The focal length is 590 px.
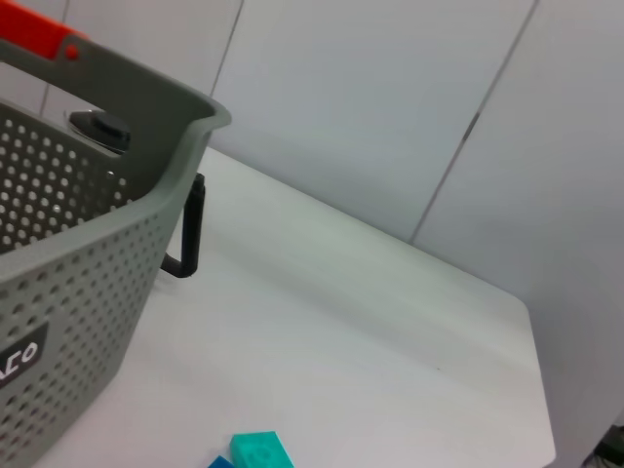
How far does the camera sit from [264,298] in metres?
0.58

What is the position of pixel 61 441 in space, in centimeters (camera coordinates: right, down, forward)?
(-13.7, 11.4, 33.7)

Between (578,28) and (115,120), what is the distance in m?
0.62

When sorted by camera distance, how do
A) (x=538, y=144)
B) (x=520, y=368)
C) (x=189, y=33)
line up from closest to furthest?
1. (x=520, y=368)
2. (x=538, y=144)
3. (x=189, y=33)

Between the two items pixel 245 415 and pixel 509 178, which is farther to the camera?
pixel 509 178

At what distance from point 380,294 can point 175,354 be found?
0.32 meters

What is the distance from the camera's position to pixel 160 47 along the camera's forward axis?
3.152ft

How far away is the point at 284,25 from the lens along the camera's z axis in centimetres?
90.2

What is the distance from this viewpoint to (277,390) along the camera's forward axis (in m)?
0.46

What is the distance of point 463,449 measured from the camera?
0.48 metres

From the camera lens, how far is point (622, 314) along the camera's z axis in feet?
2.82

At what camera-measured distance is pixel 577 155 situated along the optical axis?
0.83m

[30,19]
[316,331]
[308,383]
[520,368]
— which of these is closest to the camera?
[30,19]

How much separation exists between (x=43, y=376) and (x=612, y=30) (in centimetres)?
79.9

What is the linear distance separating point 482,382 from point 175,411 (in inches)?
13.30

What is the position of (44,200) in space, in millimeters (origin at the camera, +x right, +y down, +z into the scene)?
(-181, -26, 414)

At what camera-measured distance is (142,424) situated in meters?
0.37

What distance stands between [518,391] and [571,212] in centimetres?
33.9

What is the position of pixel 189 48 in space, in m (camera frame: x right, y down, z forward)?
(-0.184, -0.302, 0.948)

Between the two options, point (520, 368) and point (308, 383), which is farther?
point (520, 368)

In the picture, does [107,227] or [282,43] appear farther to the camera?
[282,43]

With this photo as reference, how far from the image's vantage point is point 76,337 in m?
0.28

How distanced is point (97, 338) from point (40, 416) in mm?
45
